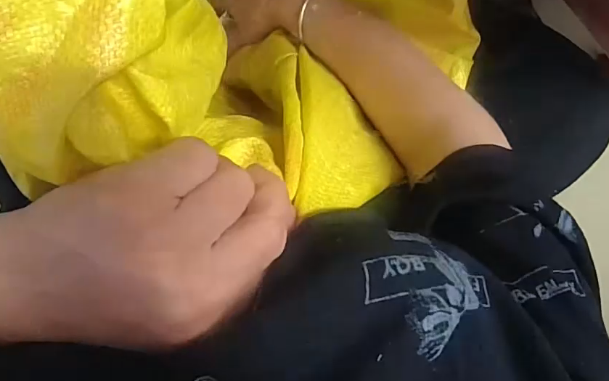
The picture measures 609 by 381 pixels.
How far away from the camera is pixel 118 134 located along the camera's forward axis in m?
0.14

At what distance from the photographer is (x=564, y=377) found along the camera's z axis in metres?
0.16

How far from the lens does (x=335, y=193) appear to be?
25.1cm

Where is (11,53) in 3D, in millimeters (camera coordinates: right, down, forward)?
(-92, -45, 116)

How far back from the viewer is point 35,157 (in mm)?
133

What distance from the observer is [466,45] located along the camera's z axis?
37.7 centimetres

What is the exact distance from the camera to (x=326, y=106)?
0.30 metres

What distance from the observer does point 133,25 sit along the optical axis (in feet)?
0.41

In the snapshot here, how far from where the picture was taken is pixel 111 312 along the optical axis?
0.436 feet

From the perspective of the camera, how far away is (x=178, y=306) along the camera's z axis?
133mm

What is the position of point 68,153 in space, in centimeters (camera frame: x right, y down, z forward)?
(-8.1, -1.3, 13.8)
